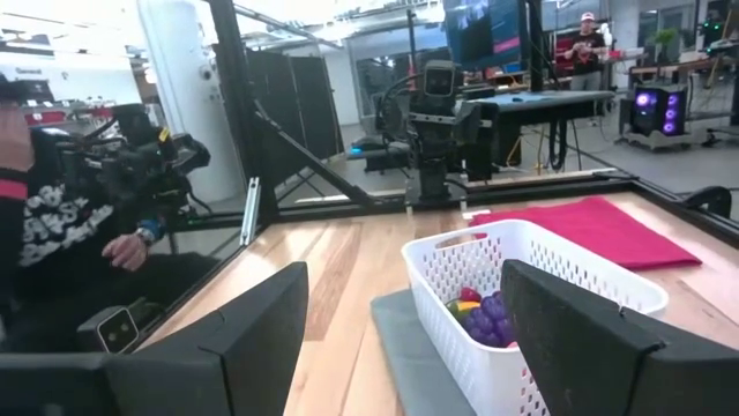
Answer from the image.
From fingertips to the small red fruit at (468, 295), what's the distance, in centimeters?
approximately 31.4 centimeters
